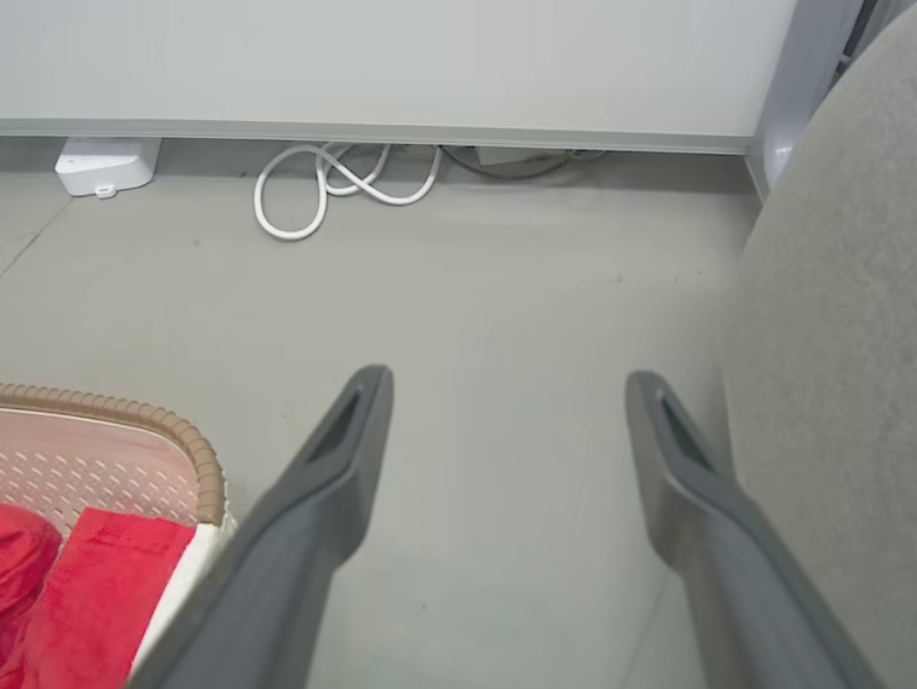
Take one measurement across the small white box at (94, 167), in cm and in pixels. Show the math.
True span ~ 10.3 cm
Edge pixels: (55, 167), (154, 167)
Span in the image = 154 - 55 = 99 px
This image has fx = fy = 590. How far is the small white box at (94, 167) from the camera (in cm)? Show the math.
Depth = focal length * true span / span in the image = 590 * 10.3 / 99 = 61.4 cm
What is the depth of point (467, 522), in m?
0.416
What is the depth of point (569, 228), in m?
0.608
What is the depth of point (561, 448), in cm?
45.2
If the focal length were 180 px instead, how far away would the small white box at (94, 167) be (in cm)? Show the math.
Depth = focal length * true span / span in the image = 180 * 10.3 / 99 = 18.7 cm
